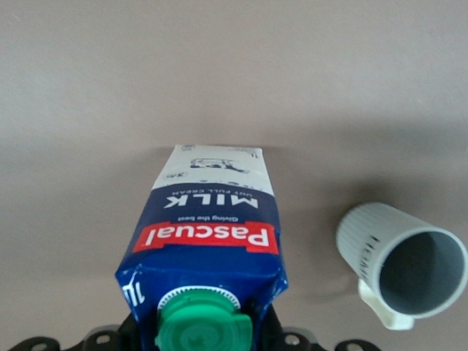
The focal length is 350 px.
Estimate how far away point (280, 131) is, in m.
0.348
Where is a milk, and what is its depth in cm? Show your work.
Pixel: (208, 243)
Opposite edges: (116, 274), (284, 271)
Apparent size = sqrt((284 - 116)^2 + (274 - 271)^2) = 168 px
Physical size ≈ 6.1 cm
Depth = focal length * physical size / apparent size = 350 * 6.1 / 168 = 12.7 cm
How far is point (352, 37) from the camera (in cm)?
33.2
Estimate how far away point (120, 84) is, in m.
0.331
